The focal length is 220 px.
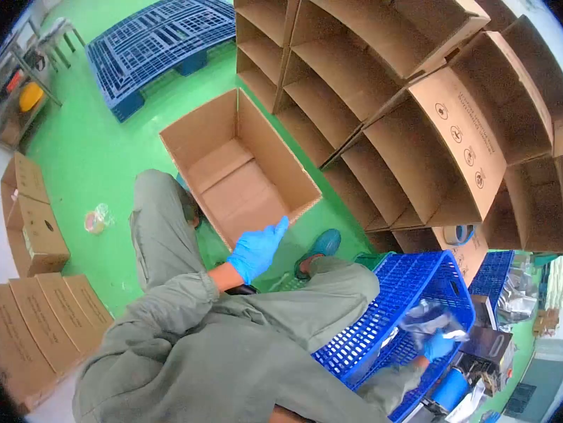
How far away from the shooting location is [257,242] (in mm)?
434

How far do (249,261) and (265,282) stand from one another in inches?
21.88

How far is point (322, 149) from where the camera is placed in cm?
91.8

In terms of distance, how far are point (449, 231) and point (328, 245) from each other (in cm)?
52.0

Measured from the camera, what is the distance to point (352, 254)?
1.020 metres

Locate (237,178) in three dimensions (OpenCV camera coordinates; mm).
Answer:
(-158, -116, 755)

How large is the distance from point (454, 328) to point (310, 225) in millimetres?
737

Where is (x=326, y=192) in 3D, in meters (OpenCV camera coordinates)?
(0.213, -0.088, 1.006)

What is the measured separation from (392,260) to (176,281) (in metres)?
0.743

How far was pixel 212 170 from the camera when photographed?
74.2 centimetres

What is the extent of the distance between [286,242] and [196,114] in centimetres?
63.7

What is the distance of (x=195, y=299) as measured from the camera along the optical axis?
0.339 metres

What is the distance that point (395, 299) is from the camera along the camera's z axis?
538 mm

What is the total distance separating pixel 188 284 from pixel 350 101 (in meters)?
0.630

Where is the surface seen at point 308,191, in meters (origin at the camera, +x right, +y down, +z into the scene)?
(0.098, -0.073, 0.781)

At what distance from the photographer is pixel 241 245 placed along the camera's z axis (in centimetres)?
43.6

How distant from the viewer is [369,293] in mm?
476

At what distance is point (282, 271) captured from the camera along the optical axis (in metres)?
0.943
